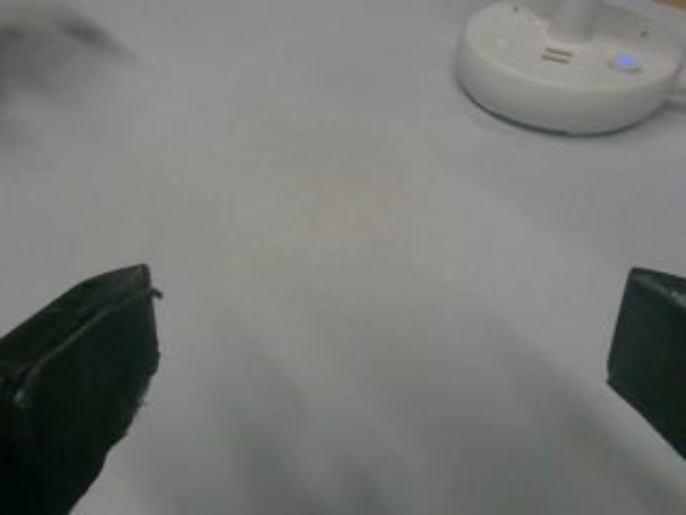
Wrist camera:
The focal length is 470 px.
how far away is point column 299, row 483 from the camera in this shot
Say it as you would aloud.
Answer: Fourteen centimetres.
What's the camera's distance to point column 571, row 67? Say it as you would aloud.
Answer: Twenty-four centimetres.
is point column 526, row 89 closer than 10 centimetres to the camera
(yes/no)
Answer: No.
